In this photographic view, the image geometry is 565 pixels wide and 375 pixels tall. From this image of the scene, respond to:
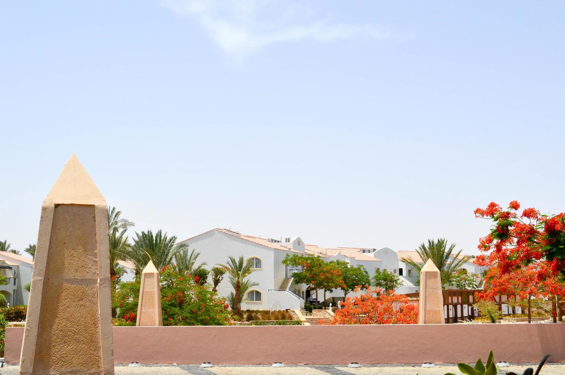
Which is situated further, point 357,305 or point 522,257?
point 357,305

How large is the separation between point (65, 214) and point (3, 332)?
35.9 feet

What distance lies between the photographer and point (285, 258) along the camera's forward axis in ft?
168

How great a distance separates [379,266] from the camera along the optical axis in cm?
6731

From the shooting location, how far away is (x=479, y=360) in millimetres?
3010

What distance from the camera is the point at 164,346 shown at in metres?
13.0

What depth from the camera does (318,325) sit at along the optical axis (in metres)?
13.0

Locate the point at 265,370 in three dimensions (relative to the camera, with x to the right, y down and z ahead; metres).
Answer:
(-0.39, 4.25, 12.16)

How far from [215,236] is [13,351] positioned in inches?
1428

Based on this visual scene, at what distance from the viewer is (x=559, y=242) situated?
1212 cm

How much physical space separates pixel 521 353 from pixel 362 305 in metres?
5.99

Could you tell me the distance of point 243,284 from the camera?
4650 cm

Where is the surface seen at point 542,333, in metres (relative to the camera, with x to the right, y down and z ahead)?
(6.66, 3.74, 13.42)

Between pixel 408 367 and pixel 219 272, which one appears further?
pixel 219 272

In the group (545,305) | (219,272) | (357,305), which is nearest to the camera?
(357,305)

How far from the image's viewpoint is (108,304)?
261 inches

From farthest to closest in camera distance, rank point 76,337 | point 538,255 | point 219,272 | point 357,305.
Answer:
point 219,272, point 357,305, point 538,255, point 76,337

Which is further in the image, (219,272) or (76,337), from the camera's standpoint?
(219,272)

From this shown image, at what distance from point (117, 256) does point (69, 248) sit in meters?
31.8

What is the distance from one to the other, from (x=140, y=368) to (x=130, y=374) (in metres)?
0.87

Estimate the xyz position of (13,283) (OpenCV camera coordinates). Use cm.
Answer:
(-2843, 1015, 5541)

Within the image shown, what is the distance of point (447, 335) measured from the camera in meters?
13.2

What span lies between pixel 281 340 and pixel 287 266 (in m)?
40.0
